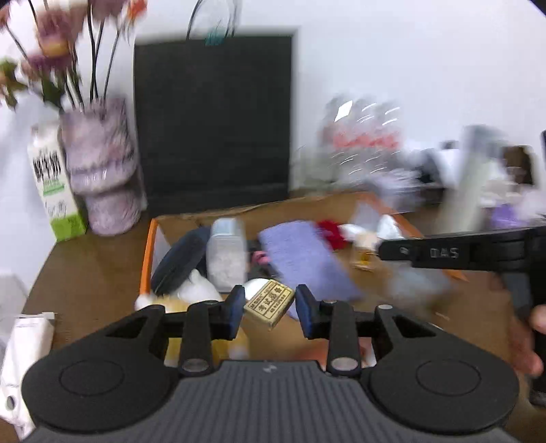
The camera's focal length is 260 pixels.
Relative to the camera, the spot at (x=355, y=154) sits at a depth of 51.2 cm.
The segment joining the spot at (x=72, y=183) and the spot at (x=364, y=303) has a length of 48.5 cm.
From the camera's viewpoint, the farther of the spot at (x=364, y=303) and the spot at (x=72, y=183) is the spot at (x=72, y=183).
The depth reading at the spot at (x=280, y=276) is 31.5 cm.
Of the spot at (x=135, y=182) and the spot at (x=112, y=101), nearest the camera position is the spot at (x=112, y=101).
